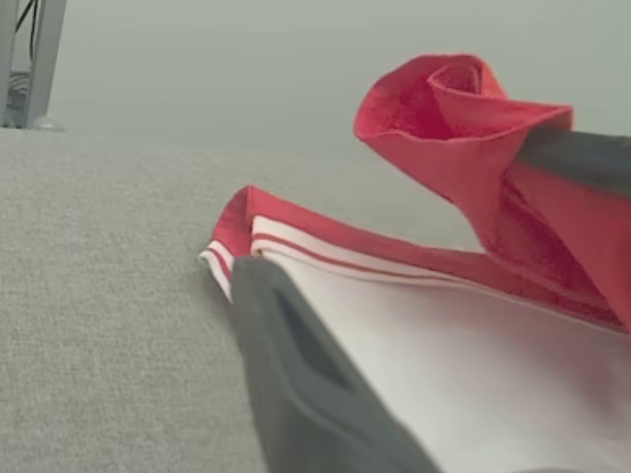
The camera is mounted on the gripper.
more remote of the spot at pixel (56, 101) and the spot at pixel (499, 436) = spot at pixel (56, 101)
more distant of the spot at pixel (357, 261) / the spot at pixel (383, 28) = spot at pixel (383, 28)
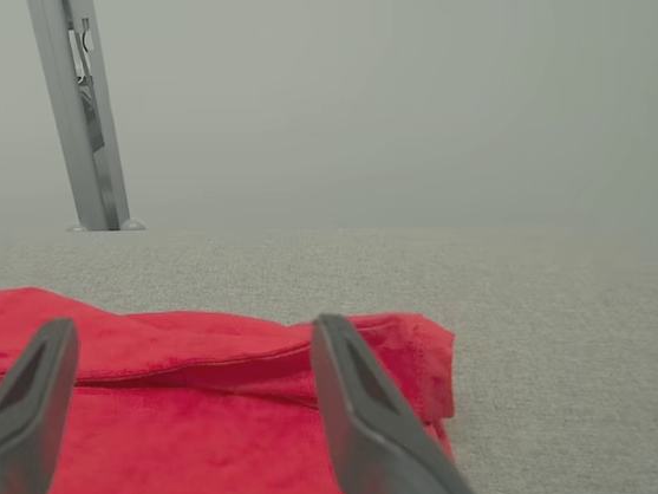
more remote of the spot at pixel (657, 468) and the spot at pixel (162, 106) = spot at pixel (162, 106)
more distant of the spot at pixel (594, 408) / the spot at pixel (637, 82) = spot at pixel (637, 82)
